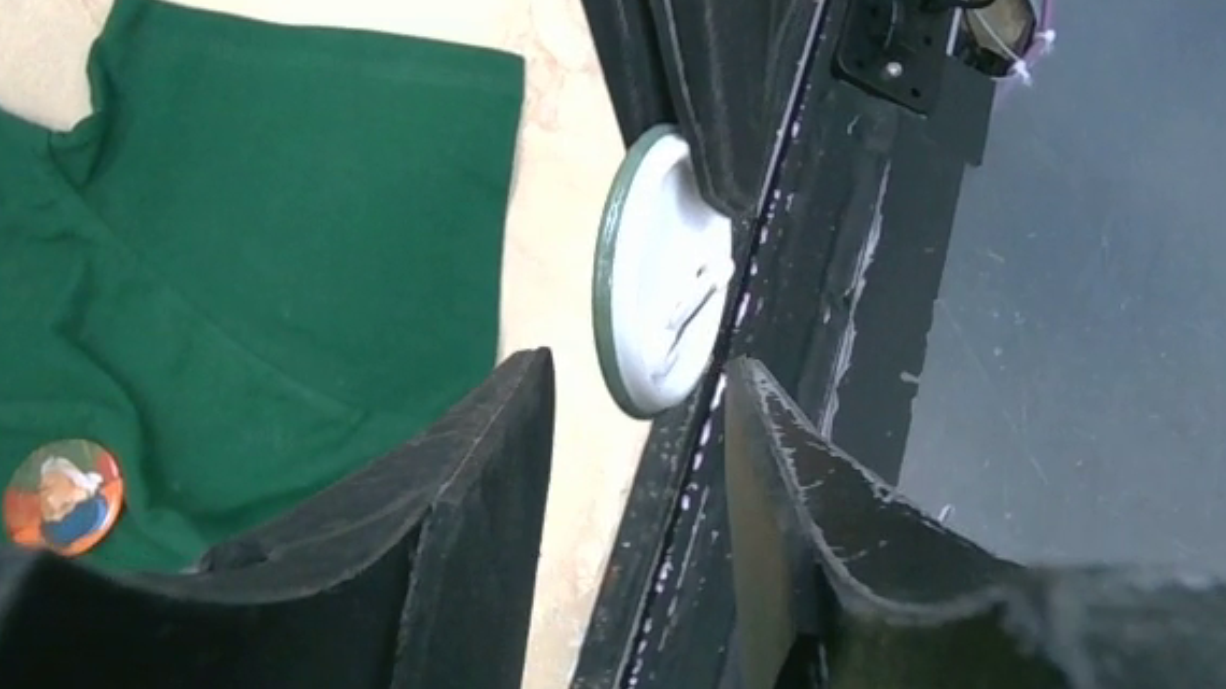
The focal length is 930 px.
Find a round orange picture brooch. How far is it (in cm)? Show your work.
Pixel: (63, 496)
Opposite edges: (3, 498), (123, 498)
Span in pixels = 123 − 3 = 120 px
True span ≈ 4.5 cm
Distance from the camera = focal length × true span ÷ span in pixels = 930 × 4.5 ÷ 120 = 34.9 cm
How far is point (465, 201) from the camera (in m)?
0.447
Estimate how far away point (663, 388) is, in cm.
13.1
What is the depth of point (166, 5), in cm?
42.0
